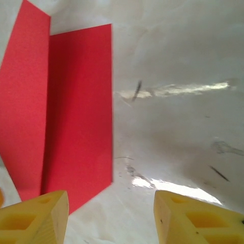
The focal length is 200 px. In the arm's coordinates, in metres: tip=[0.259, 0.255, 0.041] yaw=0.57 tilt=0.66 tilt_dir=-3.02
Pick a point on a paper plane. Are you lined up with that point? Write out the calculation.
Paper plane: pixel (65, 117)
Going straight down, the gripper lands at: (143, 174)
Offset right in the image ≈ -0.065 m
Offset up in the image ≈ 0.031 m
Image right, in the arm's axes = (cos(yaw), sin(yaw)) = (cos(0.57), sin(0.57)) = (0.842, 0.540)
Image up, in the arm's axes = (-sin(yaw), cos(yaw)) = (-0.540, 0.842)
Move = offset right * image right + offset up * image up = -0.065 * (0.842, 0.540) + 0.031 * (-0.540, 0.842) = (-0.071, -0.009) m
New position = tip + move = (0.259, 0.255) + (-0.071, -0.009) = (0.188, 0.246) m
Length of the move = sqrt((-0.071)^2 + (-0.009)^2) = 0.072 m
Lined up (within 0.02 m)? 0.072 >= 0.02, so no
